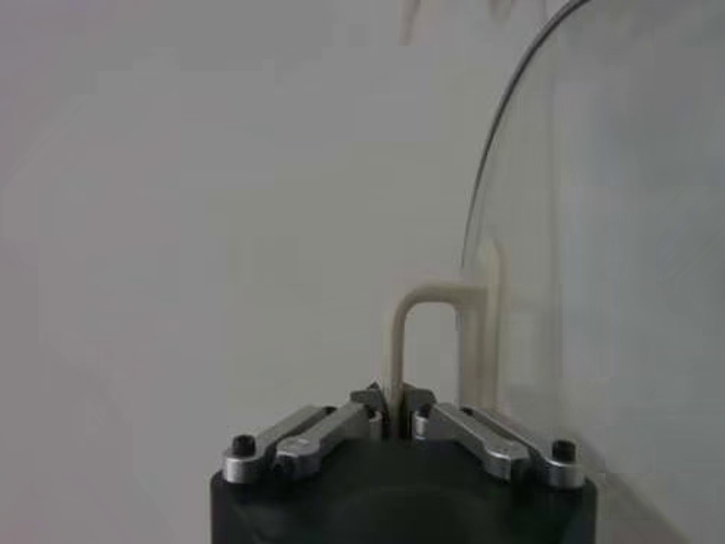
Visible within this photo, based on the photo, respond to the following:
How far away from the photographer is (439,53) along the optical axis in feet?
1.80

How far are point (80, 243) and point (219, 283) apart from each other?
0.576ft

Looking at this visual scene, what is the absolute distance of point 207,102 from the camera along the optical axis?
1.863 feet

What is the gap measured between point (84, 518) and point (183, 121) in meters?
0.52

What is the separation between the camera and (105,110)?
573 mm

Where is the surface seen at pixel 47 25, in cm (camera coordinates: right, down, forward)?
(-36.4, -28.4, 56.4)

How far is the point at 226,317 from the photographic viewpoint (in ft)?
1.95

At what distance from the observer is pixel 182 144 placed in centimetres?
57.4

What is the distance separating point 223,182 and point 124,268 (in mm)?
161

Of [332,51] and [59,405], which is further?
[59,405]

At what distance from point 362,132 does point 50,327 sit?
451 mm

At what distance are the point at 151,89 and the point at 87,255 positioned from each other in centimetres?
21.2

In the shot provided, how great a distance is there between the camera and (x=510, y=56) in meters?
0.54

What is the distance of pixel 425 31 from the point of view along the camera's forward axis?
548 mm

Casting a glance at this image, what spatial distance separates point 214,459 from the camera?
2.003ft

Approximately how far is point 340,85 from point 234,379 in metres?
0.37

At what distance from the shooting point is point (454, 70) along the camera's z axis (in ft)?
1.80

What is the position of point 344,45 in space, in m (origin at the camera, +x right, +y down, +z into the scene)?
(-0.020, -0.258, 0.554)

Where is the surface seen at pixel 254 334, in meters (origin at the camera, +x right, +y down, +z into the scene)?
(-0.131, 0.076, 0.593)
